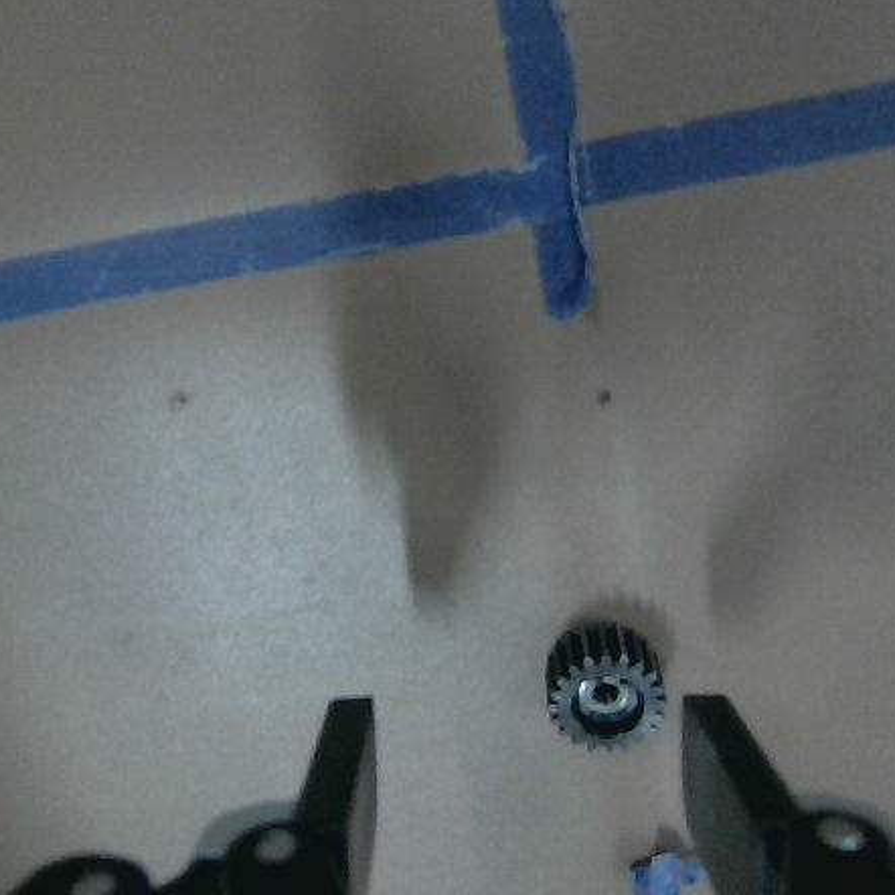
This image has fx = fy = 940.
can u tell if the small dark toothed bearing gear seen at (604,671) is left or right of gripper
Right
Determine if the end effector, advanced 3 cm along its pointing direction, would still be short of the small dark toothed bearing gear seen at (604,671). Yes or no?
No
